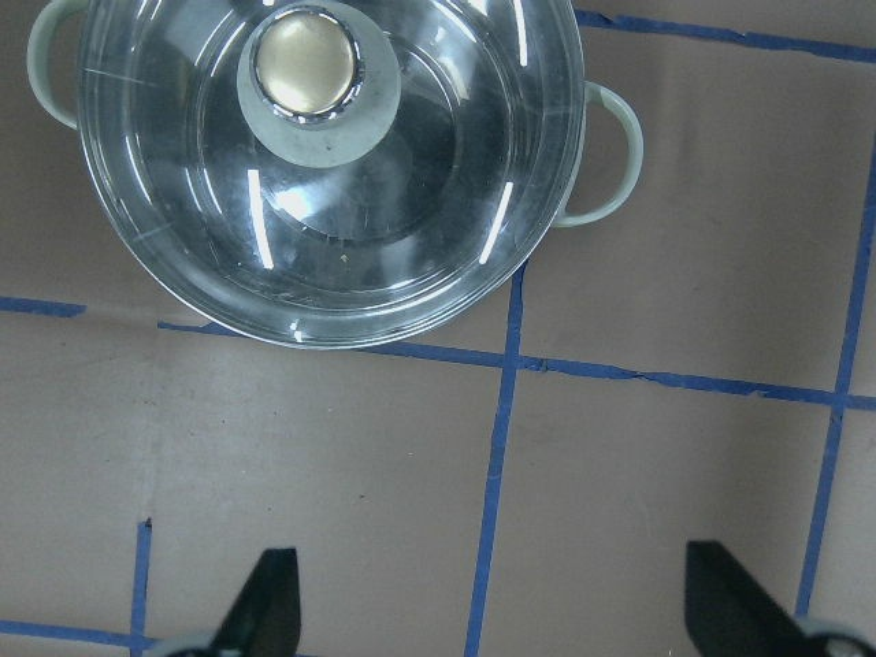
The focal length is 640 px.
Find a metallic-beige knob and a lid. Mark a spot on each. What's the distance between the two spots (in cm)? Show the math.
Metallic-beige knob: pixel (305, 60), depth ≈ 23.9 cm
Lid: pixel (253, 197), depth ≈ 39.3 cm
Offset in the image plane ≈ 6.8 cm
Depth offset = 39.3 − 23.9 = 15.4 cm
Total distance = √(offset in the image plane² + depth offset²) = √(6.8² + 15.4²) = 16.8 cm
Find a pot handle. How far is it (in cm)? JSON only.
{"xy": [600, 96], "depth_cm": 31.1}
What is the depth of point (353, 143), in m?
0.265
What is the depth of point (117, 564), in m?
0.458
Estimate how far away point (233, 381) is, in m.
0.447
